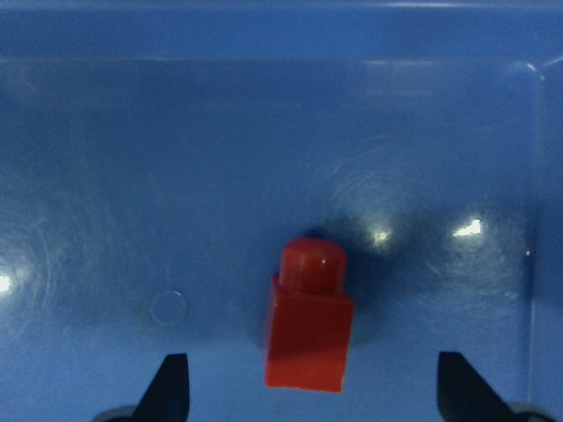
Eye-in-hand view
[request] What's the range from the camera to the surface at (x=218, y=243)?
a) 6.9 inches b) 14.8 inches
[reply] a
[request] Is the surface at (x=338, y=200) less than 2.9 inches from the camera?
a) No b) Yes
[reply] a
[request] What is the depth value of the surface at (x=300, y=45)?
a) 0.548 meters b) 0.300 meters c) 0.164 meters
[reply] c
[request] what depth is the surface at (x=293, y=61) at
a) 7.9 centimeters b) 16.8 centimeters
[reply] b
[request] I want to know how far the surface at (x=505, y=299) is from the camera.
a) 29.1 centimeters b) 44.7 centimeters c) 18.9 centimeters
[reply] c
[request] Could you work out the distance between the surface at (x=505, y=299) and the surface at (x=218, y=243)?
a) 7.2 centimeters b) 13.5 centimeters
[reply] b
